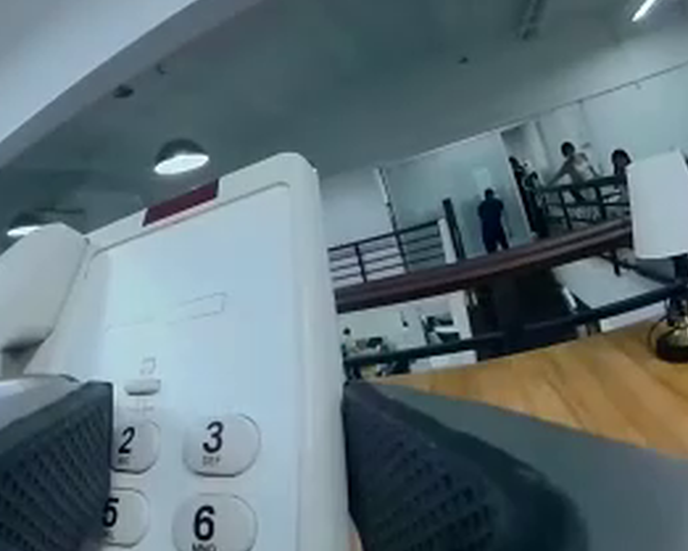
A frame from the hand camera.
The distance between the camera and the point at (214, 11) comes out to 127 cm.
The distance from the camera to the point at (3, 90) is 159 cm.
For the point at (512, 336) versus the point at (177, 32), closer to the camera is the point at (512, 336).
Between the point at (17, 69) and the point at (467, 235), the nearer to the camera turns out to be the point at (17, 69).
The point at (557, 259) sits 109 cm from the camera.
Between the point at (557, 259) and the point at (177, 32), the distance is 158 cm.
